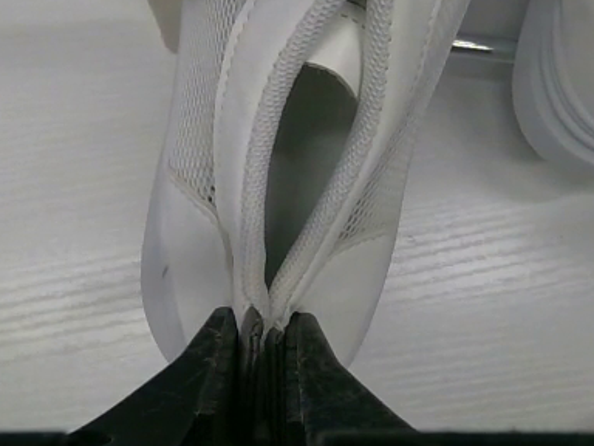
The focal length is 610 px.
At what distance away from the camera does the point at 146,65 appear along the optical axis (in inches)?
10.41

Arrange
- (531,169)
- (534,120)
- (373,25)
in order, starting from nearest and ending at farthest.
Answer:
(373,25), (534,120), (531,169)

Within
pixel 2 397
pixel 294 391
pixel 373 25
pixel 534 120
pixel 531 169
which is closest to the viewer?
pixel 294 391

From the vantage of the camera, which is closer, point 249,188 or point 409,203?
point 249,188

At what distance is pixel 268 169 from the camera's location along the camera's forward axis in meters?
0.128

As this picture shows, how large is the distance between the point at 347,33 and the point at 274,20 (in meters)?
0.015

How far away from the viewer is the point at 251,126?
127 millimetres

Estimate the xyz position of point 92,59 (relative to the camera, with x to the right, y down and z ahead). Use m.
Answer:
(-0.088, -0.070, 0.263)

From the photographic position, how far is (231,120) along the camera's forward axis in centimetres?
13.0

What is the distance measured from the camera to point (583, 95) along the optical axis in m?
0.199

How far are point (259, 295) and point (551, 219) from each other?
0.609 ft

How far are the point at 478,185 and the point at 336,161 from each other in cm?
14.5

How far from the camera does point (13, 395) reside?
24.6 centimetres

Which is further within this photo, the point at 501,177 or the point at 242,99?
the point at 501,177

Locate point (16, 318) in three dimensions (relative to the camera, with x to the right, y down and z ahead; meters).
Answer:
(-0.118, 0.040, 0.249)

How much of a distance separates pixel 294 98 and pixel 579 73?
0.111m

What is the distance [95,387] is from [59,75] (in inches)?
5.28

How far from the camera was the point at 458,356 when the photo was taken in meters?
0.257

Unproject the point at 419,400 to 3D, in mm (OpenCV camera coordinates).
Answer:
(52, 76, 254)

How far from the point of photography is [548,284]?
0.263 metres

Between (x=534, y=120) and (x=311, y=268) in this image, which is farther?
(x=534, y=120)

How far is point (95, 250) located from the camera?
25.4 centimetres
